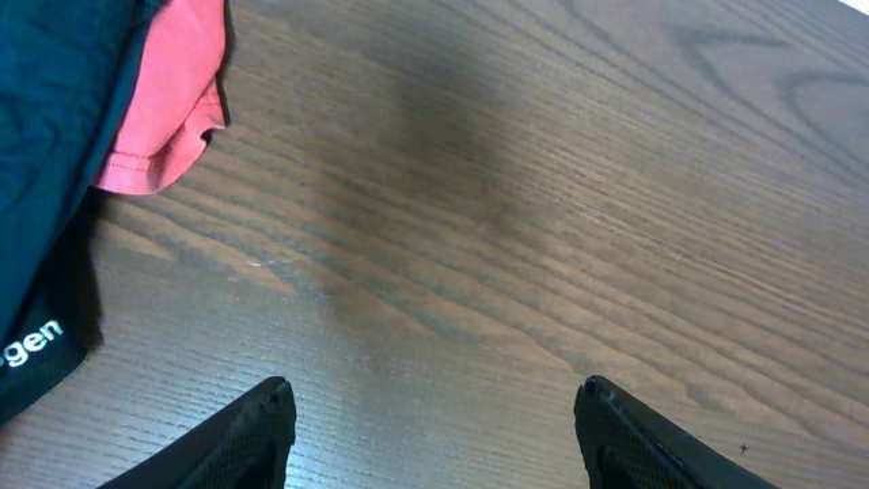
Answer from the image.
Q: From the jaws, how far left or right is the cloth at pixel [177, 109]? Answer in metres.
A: 0.123 m to the left, approximately.
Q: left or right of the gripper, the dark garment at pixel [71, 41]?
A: Going by the photo, left.
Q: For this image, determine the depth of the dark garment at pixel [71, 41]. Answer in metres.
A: It's 0.175 m away.
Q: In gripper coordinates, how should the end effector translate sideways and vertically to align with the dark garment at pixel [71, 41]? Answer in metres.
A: Go 0.147 m to the left and 0.069 m up.
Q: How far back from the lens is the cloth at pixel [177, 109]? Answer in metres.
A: Around 0.207 m.
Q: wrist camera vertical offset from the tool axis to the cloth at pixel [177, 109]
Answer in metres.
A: 0.039 m up in the wrist view.
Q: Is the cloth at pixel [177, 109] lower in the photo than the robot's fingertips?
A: No.
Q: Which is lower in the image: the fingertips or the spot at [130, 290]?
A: The fingertips are lower in the image.
